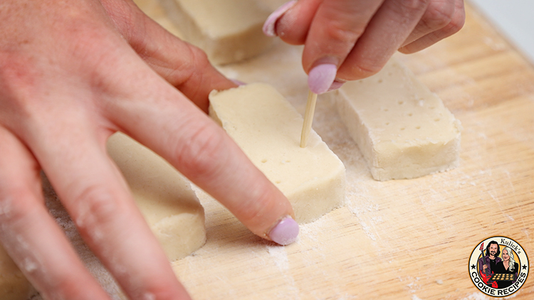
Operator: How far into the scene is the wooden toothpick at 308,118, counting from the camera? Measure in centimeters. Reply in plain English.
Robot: The distance from the camera to the wooden toothpick at 308,118 is 23.9 centimeters.
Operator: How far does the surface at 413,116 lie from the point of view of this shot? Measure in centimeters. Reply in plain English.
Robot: The camera depth at the surface at 413,116 is 25.8 centimeters.
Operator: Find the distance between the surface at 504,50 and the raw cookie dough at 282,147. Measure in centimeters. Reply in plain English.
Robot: The Euclidean distance from the surface at 504,50 to the raw cookie dough at 282,147 measures 12.1 centimeters.
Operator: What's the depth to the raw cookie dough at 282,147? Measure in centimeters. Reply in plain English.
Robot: In this image, the depth of the raw cookie dough at 282,147 is roughly 24.3 centimeters.
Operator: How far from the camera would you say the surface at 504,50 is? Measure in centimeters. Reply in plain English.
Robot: Measured from the camera, the surface at 504,50 is 30.7 centimeters away.
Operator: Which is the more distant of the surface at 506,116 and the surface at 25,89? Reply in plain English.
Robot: In terms of distance to the camera, between the surface at 506,116 and the surface at 25,89 the larger belongs to the surface at 506,116.
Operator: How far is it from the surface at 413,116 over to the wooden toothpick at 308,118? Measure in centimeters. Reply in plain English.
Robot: The surface at 413,116 and the wooden toothpick at 308,118 sit about 4.3 centimeters from each other.
